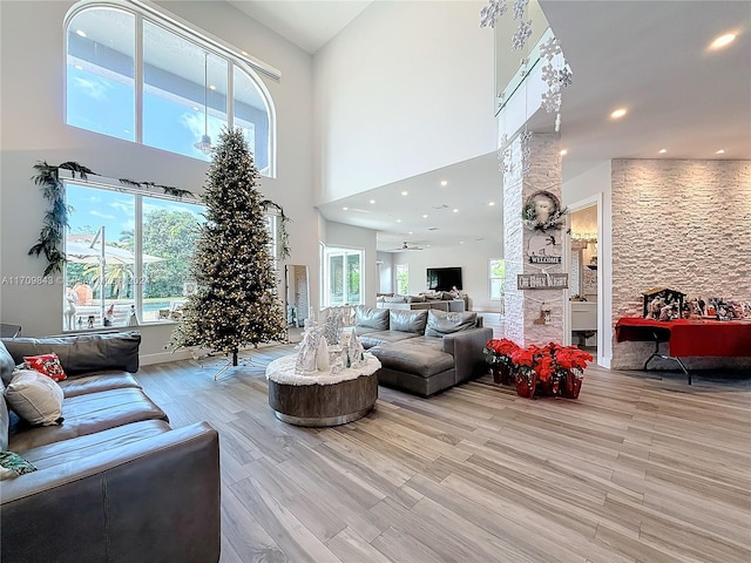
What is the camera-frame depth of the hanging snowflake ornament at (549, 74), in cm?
280.3
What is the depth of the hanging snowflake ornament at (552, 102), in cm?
297.7
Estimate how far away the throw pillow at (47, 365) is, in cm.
250.0
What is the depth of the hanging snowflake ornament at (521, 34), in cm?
259.6
